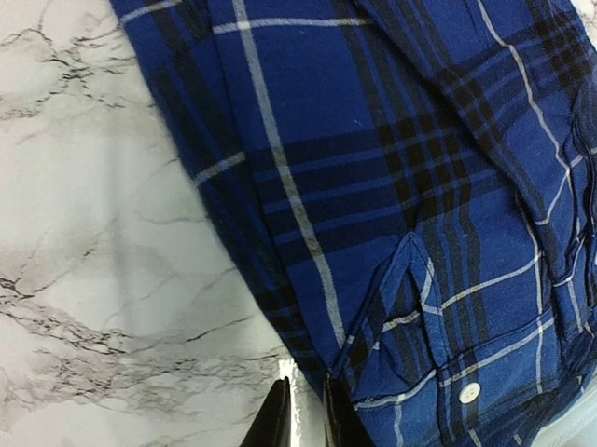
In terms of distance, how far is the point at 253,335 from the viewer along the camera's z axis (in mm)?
116

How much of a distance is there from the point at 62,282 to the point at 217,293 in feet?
0.21

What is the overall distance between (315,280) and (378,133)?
55mm

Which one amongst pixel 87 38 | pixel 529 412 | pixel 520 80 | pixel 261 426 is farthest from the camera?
pixel 529 412

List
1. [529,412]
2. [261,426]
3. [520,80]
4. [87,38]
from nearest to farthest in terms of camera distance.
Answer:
[261,426] < [87,38] < [520,80] < [529,412]

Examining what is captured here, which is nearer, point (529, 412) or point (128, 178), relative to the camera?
point (128, 178)

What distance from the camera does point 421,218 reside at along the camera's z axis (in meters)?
0.11

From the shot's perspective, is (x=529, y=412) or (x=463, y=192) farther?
(x=529, y=412)

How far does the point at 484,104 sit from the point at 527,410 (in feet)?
0.58

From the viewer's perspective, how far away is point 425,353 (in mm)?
120

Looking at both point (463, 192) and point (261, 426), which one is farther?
point (463, 192)

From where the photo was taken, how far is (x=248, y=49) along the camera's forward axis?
0.297 feet

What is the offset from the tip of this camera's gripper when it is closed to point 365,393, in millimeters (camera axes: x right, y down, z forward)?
(23, 11, 18)

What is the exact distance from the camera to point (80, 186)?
9.7cm

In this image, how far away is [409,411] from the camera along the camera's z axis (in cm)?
11.9

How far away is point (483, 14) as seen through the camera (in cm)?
10.7

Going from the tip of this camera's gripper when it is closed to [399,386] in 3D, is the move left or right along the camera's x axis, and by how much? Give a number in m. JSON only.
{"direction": "right", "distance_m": 0.038}

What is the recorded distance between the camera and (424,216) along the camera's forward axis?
0.360 ft

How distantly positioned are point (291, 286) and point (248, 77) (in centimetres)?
7.0

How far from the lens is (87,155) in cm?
9.6

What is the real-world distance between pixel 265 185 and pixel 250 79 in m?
0.04

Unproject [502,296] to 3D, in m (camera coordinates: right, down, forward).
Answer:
(0.094, 0.032, 0.127)

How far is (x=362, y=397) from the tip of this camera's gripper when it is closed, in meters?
0.03

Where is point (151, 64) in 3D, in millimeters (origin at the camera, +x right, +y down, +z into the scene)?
(-51, -55, 87)

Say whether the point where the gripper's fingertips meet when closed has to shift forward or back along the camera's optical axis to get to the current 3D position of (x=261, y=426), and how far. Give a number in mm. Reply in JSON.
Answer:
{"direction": "back", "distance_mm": 28}

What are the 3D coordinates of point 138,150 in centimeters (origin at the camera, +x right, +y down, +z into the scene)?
(-6.0, -2.9, 10.0)

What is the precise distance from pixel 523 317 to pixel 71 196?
212 millimetres
